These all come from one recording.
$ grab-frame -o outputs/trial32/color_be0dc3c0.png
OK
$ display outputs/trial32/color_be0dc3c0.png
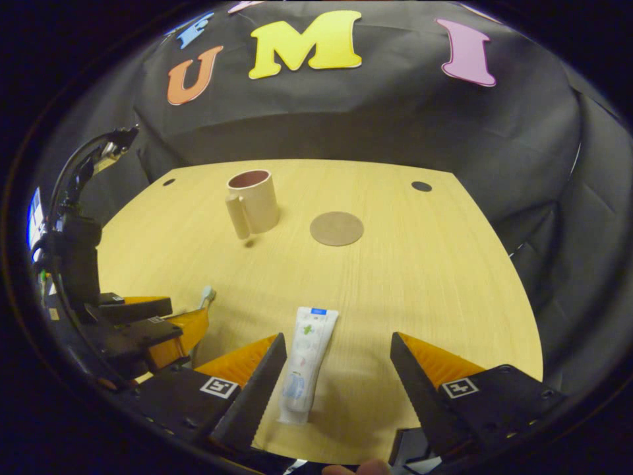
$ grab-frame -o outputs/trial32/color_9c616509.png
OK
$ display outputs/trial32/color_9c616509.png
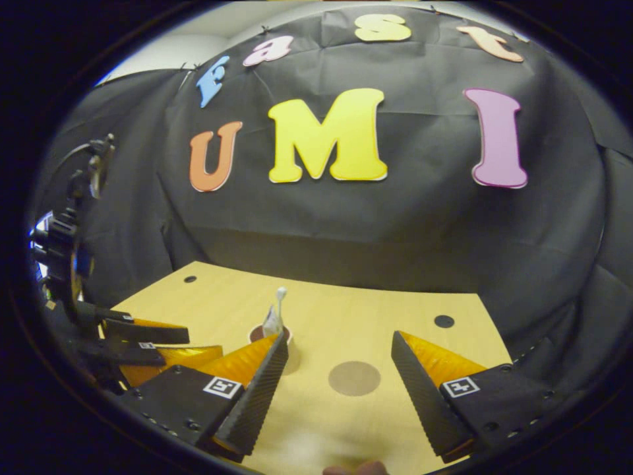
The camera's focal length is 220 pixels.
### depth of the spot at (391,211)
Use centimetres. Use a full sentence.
The spot at (391,211) sits 50.1 cm from the camera.

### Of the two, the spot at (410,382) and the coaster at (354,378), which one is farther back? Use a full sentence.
From the camera's viewpoint, the farther of the spot at (410,382) and the coaster at (354,378) is the coaster at (354,378).

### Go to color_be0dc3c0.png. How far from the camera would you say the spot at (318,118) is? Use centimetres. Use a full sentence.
Seen from the camera, the spot at (318,118) lies at a depth of 52.1 cm.

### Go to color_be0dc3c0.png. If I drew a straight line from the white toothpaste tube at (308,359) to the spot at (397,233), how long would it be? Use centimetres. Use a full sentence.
Going straight from the white toothpaste tube at (308,359) to the spot at (397,233) covers 25.9 cm.

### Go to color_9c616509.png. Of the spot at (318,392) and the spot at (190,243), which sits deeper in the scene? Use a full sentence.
Between the spot at (190,243) and the spot at (318,392), the one that lies farther from the camera is the spot at (190,243).

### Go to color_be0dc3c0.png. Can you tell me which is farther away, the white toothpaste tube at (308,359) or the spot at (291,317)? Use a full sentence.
For the white toothpaste tube at (308,359) versus the spot at (291,317), the deeper object is the spot at (291,317).

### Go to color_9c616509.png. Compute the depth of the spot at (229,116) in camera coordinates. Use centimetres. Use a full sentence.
The z-distance from the camera to the spot at (229,116) is 60.4 cm.

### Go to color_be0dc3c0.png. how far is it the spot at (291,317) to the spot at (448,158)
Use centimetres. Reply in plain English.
Straight-line distance, the spot at (291,317) to the spot at (448,158): 62.0 cm.

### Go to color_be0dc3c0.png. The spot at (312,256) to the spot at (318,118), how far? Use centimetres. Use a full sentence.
The 3D distance between the spot at (312,256) and the spot at (318,118) comes to 47.2 cm.

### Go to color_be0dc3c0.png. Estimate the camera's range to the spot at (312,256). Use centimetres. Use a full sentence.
From the lens, the spot at (312,256) is about 30.6 cm away.

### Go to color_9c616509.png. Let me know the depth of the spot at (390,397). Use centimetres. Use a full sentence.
The spot at (390,397) has a depth from the camera of 23.0 cm.

